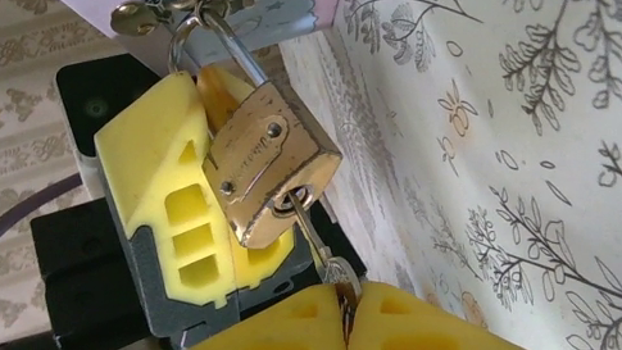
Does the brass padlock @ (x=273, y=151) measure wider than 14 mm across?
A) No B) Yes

B)

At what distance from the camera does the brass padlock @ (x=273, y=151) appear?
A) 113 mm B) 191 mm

A)

